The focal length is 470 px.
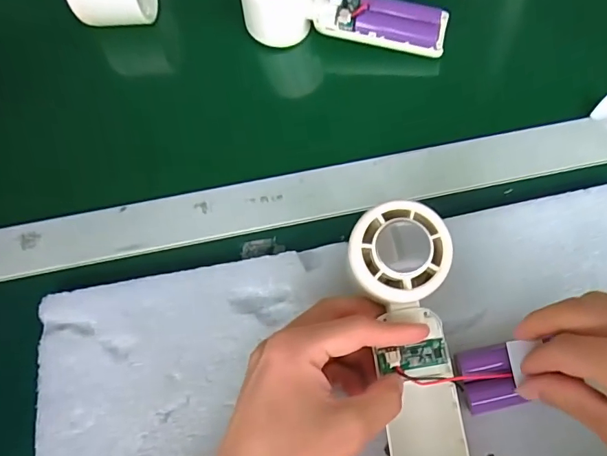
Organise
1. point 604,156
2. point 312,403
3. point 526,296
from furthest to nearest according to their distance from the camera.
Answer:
1. point 604,156
2. point 526,296
3. point 312,403

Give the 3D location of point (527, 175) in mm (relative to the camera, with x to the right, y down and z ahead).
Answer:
(164, -38, 330)

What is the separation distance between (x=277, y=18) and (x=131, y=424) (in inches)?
12.41

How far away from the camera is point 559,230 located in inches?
11.68

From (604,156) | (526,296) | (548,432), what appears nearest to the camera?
(548,432)

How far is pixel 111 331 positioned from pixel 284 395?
0.489 ft

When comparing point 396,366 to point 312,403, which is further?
point 396,366

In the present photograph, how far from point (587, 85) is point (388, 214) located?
42.8 cm

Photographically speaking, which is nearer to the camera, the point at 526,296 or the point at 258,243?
the point at 526,296

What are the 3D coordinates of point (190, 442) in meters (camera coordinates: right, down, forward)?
(-0.065, 0.126, 0.272)

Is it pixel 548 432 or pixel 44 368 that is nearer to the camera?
pixel 548 432

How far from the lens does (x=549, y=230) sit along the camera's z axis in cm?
29.8

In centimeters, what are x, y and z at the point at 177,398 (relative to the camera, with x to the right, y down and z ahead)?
(-7.5, 10.4, 28.5)

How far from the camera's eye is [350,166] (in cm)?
35.0

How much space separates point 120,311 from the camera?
314mm

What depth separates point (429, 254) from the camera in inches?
9.69

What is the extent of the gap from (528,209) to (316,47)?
0.228m

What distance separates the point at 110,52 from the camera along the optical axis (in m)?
0.461

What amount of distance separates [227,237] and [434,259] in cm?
15.7

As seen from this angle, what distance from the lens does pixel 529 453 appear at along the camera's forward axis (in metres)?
0.242

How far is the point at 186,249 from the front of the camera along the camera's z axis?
0.340m

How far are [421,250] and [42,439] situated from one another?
0.248 metres

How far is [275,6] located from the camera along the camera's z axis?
1.277ft
